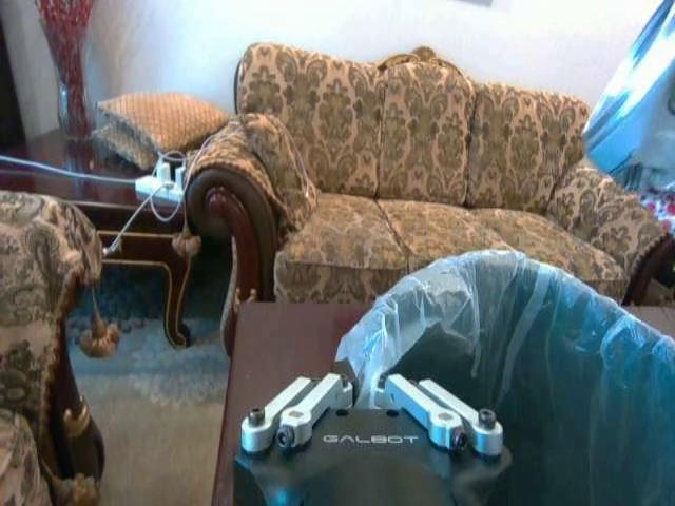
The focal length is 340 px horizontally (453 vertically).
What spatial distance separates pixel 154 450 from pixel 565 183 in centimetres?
221.6

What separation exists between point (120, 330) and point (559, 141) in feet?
7.66

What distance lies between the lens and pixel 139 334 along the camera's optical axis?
141.2cm

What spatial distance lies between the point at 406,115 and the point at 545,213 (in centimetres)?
96.8

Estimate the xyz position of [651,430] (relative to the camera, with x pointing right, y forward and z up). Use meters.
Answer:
(0.196, 0.215, -0.084)

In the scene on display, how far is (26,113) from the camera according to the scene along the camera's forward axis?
174.1 cm

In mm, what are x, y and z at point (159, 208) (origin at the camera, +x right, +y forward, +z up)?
(-653, 1207, 123)

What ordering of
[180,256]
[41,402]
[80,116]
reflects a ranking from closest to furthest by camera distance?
[41,402] → [180,256] → [80,116]

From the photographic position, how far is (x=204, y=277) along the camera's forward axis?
1.35 metres

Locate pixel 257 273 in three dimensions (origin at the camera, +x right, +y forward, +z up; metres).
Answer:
(-0.314, 1.256, -0.053)

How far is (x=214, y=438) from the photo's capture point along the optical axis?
1126 millimetres

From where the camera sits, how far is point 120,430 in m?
1.10

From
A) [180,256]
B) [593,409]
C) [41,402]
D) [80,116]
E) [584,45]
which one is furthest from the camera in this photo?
[584,45]

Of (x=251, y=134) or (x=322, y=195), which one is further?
(x=322, y=195)

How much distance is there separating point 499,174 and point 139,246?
177.0 cm

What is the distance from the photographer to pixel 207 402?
4.015 ft

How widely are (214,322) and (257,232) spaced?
47.7cm

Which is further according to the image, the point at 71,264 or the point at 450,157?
the point at 450,157

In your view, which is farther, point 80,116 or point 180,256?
point 80,116

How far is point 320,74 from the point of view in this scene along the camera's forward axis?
166.2cm

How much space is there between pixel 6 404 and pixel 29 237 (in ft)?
0.79

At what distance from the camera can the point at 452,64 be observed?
1.94m

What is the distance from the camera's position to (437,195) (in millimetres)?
1856
